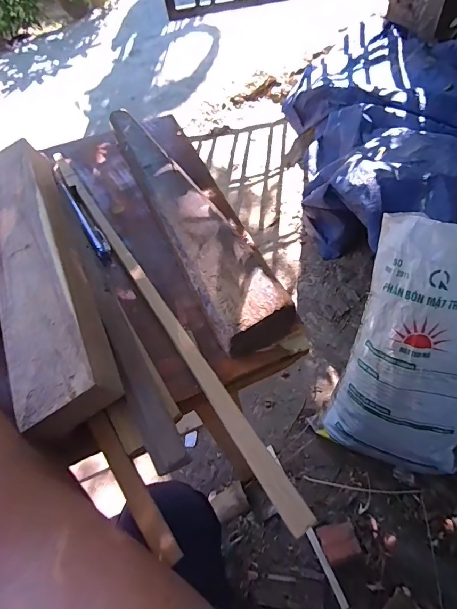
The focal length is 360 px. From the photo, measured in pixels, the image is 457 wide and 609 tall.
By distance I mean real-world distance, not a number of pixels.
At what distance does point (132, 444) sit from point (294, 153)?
1783 millimetres

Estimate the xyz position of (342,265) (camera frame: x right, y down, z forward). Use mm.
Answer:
(451, -159, 1396)

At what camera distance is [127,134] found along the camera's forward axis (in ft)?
1.348

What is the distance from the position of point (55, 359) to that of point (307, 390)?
40.24 inches

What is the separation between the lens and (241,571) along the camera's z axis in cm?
92.4

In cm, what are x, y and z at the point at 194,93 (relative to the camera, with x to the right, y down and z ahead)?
(-19.2, -125.6, 210.9)

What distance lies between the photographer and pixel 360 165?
1.020 metres

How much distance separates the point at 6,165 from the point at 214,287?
255 millimetres

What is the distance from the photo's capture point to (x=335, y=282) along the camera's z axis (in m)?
1.353

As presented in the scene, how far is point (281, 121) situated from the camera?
6.253 feet

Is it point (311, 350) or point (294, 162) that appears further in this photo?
point (294, 162)

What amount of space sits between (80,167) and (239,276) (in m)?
0.283

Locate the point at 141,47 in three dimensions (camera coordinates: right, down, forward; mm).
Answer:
(-557, -1689, 2343)

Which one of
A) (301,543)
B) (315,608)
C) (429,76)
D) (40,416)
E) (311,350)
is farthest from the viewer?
(429,76)

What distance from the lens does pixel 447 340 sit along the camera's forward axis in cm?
77.6

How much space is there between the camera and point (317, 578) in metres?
0.872

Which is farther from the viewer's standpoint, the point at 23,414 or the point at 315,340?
the point at 315,340

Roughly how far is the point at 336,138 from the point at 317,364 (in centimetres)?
96.5

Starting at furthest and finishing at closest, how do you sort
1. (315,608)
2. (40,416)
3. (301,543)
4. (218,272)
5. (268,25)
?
(268,25)
(301,543)
(315,608)
(218,272)
(40,416)

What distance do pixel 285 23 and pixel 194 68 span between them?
1.994 ft

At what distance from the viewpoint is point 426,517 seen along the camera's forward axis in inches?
36.01

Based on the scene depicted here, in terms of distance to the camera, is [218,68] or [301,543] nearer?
[301,543]

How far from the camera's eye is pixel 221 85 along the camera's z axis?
2.080 m
